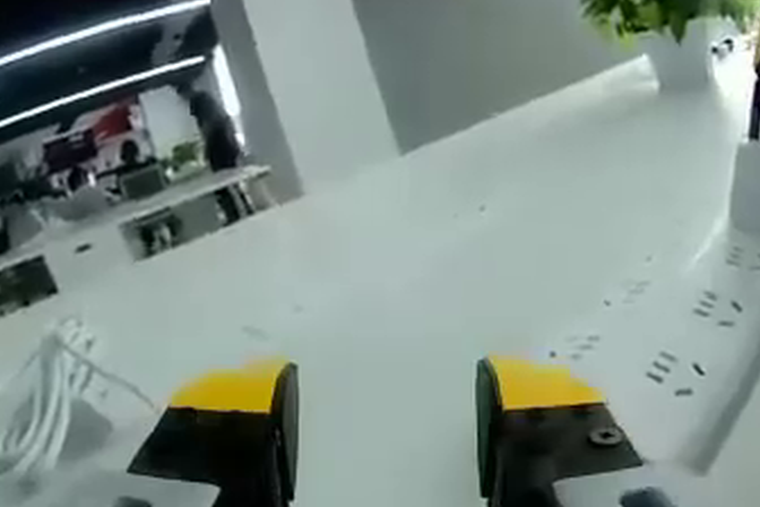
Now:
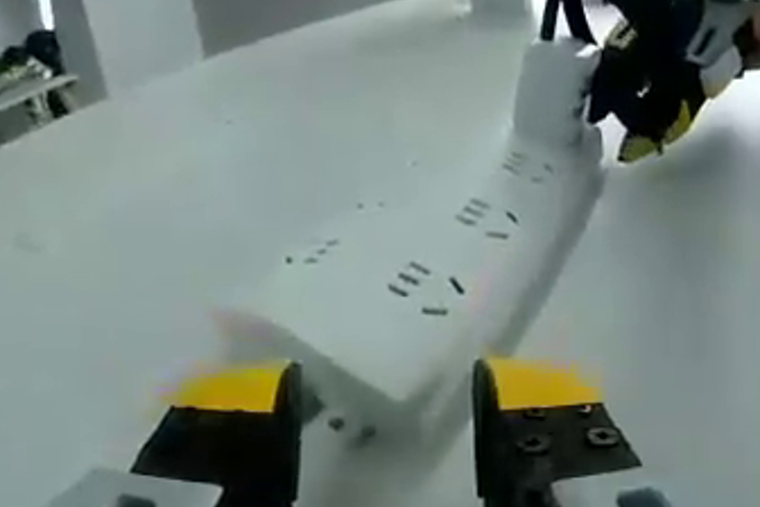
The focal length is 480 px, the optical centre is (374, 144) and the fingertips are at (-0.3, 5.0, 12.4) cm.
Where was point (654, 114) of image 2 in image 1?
out of view
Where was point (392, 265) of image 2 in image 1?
[646, 355]
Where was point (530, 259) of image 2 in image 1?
[752, 342]
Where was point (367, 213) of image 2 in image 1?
[615, 310]
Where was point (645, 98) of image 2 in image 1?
out of view
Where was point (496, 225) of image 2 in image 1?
[725, 314]
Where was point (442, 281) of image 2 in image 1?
[687, 367]
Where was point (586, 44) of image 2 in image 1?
out of view
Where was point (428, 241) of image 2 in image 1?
[672, 332]
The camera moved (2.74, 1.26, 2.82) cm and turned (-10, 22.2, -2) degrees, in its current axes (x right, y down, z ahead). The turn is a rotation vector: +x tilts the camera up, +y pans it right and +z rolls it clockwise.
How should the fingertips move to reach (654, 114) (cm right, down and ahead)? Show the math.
In image 1: out of view, so can't triangulate
Estimated depth ≈ 21.8 cm
Right of the camera ≈ 14.5 cm
Down from the camera ≈ -1.6 cm
From the fingertips = (right, down, depth) − fingertips = (14.5, -1.6, 21.8) − (-0.3, 5.0, 12.4) = (14.8, -6.6, 9.4) cm
Is that point where the fingertips would close? no
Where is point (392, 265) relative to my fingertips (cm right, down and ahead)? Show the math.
In image 1: (646, 355)
Lens distortion: too large to triangulate
Estimated depth ≈ 14.5 cm
Right of the camera = (x − centre x) × depth / focal length = (392 − 374) × 14.5 / 480 = 0.5 cm
Down from the camera = (y − centre y) × depth / focal length = (265 − 144) × 14.5 / 480 = 3.7 cm
From the fingertips = (right, down, depth) − fingertips = (0.5, 3.7, 14.5) − (-0.3, 5.0, 12.4) = (0.8, -1.3, 2.1) cm
Is that point where the fingertips would close? no
